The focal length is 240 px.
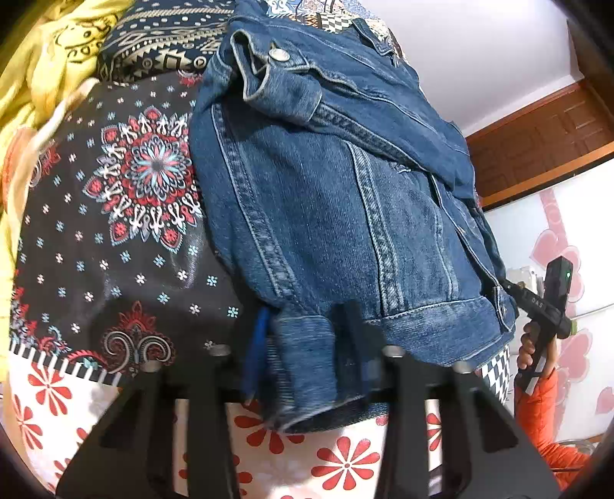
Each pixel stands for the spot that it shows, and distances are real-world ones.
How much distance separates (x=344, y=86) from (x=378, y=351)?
0.214 m

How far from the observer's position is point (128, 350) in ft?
0.301

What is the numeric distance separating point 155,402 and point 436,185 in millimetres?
299

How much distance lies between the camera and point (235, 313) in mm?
133

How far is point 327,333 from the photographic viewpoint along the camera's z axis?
0.101 meters

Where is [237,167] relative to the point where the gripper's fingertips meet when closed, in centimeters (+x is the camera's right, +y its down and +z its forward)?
(-4.3, -8.4, 0.5)

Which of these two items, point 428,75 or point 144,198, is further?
point 428,75

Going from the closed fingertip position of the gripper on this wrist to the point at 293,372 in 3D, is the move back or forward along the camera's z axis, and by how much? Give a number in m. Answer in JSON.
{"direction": "back", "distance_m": 0.045}

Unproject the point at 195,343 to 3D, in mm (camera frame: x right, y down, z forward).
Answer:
(-63, 54, 115)

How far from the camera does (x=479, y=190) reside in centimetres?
158.8

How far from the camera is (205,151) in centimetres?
13.9

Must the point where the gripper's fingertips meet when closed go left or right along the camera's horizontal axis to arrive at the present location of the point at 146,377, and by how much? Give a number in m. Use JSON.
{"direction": "left", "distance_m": 0.054}

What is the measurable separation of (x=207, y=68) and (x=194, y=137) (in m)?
0.074

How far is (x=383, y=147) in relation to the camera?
0.635 ft

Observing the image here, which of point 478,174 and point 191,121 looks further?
point 478,174

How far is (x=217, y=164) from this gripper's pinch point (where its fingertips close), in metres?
0.106

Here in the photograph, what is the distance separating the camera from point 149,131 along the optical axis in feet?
0.411

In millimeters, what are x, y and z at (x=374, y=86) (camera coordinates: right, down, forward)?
(82, -197, 231)

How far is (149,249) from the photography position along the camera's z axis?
4.57 inches

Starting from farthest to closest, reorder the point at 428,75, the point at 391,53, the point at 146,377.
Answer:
the point at 428,75, the point at 391,53, the point at 146,377

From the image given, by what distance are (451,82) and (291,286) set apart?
6.766 feet

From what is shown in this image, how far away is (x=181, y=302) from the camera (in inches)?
4.66

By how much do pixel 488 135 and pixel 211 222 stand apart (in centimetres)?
240.6

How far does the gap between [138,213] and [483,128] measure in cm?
250.8

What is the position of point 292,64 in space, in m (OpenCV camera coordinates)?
(-0.012, -0.142, 0.142)

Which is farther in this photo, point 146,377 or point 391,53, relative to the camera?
point 391,53

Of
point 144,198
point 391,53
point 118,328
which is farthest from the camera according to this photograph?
point 391,53
